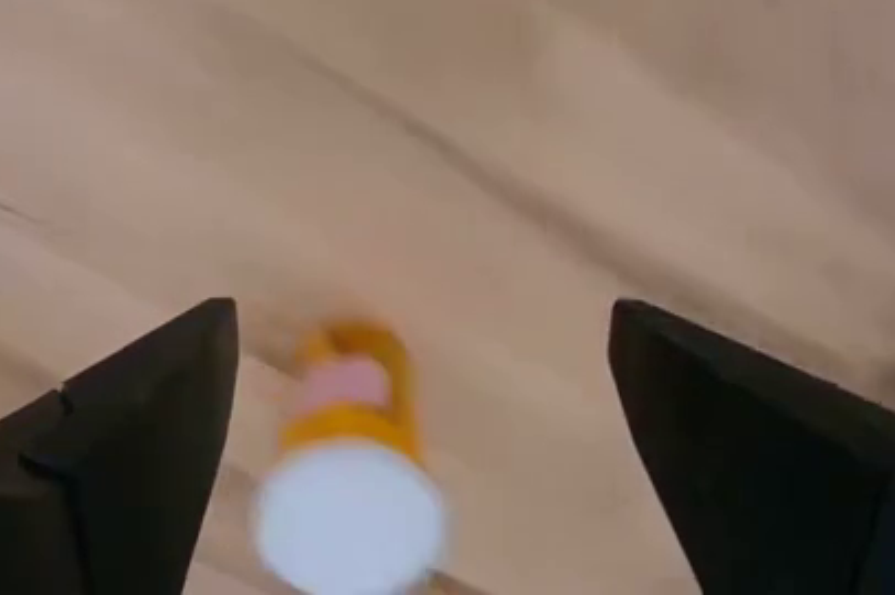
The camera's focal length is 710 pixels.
How deep is the bottle at pixel (342, 461) relative to the fingertips, in the gripper's pointing direction? Use a full sentence. Answer: Along the tool axis, the bottle at pixel (342, 461) sits beyond the tool tip by 4 centimeters.
quick check: the bottle at pixel (342, 461) left or right of the tool tip
Use a full sentence. Answer: To bring the tool in line with the bottle at pixel (342, 461), nudge it left.
